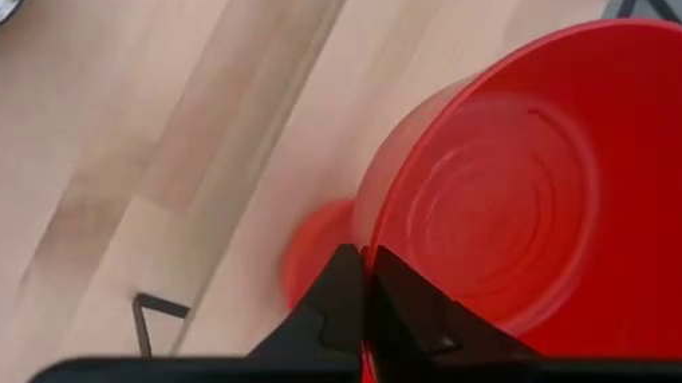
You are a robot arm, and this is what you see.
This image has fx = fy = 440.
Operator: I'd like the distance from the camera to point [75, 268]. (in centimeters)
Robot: The depth of point [75, 268] is 34.3 centimeters.
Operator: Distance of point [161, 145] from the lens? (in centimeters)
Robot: Measured from the camera, point [161, 145] is 35.8 centimeters away.
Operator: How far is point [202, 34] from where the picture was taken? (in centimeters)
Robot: Seen from the camera, point [202, 34] lies at a depth of 36.0 centimeters.
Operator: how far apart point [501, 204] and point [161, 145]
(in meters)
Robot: The segment joining point [501, 204] and point [161, 145] has a length of 0.297 meters.
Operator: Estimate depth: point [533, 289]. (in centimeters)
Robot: The distance between the lens and point [533, 289] is 15.9 centimeters.
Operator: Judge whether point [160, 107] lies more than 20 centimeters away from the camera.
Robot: Yes
